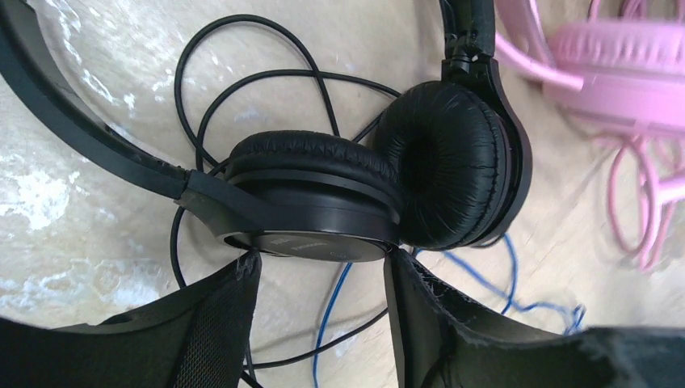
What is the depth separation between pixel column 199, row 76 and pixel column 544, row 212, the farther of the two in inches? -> 4.2 inches more distance.
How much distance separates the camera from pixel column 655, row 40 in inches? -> Pixel column 655, row 40 sits about 5.4 inches away.
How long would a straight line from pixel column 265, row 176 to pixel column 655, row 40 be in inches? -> roughly 6.3 inches
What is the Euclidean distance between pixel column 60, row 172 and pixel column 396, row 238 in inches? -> They're about 5.0 inches apart.
